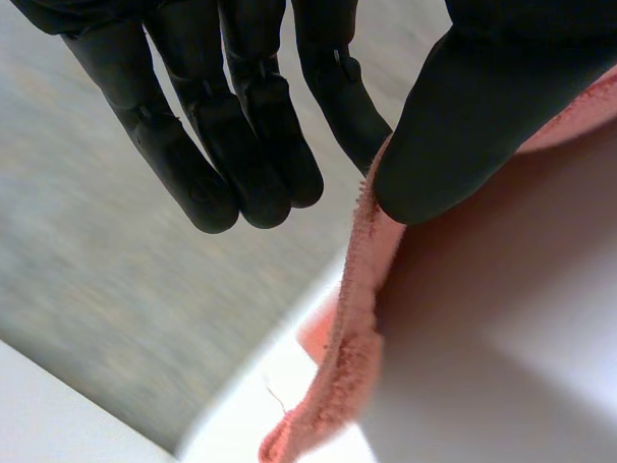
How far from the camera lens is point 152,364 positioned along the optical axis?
50.3cm

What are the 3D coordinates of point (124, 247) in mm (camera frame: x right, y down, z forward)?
(-219, 19, 474)

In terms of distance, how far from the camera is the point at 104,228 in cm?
46.5

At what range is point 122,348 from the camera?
0.49 meters

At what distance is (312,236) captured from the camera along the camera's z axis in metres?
0.55

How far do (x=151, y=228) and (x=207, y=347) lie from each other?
0.17m

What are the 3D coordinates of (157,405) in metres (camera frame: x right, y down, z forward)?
(-0.195, 0.225, 0.512)

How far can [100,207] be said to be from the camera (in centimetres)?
46.0

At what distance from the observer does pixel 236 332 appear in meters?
0.53

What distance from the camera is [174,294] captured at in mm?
495

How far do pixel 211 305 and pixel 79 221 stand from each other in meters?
0.18

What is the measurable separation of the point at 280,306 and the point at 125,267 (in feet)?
0.67

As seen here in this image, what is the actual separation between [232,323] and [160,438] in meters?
0.18

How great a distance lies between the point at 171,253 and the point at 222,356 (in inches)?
6.04

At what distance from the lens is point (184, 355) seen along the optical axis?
0.51m

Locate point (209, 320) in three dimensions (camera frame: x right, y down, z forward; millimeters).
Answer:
(-128, 114, 514)

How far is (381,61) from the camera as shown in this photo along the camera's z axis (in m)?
0.57

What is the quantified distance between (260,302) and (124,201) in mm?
211
